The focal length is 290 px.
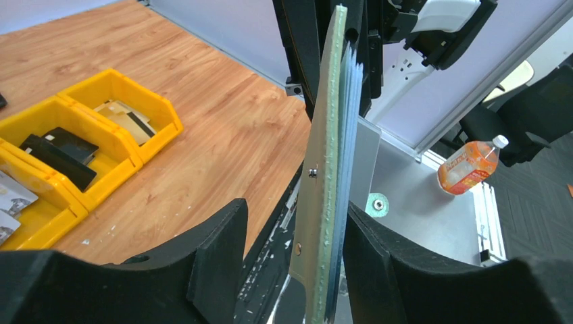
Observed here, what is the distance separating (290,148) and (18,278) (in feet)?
2.319

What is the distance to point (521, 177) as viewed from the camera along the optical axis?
2.862 meters

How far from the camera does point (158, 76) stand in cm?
72.2

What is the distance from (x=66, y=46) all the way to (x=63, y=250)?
508 mm

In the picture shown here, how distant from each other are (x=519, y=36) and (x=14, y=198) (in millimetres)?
1011

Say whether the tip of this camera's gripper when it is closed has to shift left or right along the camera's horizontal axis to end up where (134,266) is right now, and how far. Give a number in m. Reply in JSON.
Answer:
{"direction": "left", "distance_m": 0.033}

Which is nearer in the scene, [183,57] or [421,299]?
[421,299]

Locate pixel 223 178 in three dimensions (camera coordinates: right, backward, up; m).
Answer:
(-0.142, -0.611, -0.028)

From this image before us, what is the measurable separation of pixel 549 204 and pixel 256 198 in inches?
129.64

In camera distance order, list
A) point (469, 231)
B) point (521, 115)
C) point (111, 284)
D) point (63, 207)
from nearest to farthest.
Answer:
point (111, 284) → point (63, 207) → point (469, 231) → point (521, 115)

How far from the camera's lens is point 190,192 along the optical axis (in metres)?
0.564

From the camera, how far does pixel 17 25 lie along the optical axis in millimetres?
652

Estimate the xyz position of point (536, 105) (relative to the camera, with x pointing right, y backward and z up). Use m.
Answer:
(1.858, -2.188, 0.452)

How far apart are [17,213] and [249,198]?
364mm

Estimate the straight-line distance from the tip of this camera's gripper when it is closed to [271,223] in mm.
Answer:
454

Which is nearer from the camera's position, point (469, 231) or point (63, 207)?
point (63, 207)

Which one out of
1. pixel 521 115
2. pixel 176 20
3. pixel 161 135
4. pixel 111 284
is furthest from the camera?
pixel 521 115

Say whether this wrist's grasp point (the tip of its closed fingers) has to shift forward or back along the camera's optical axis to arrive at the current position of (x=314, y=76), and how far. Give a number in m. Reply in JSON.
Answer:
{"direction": "forward", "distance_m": 0.038}

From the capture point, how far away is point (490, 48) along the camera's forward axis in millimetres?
687

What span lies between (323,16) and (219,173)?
1.578 feet

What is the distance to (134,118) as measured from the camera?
600 millimetres

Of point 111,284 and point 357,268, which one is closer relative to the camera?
point 111,284

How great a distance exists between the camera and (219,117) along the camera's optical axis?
714 mm

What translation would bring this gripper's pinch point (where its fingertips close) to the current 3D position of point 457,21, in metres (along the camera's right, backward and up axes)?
(0.242, -0.272, 0.228)

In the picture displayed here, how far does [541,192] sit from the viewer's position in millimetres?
2820

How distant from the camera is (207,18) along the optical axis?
918 millimetres

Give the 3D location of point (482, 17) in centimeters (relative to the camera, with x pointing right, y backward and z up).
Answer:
(28.5, -42.9, 22.0)
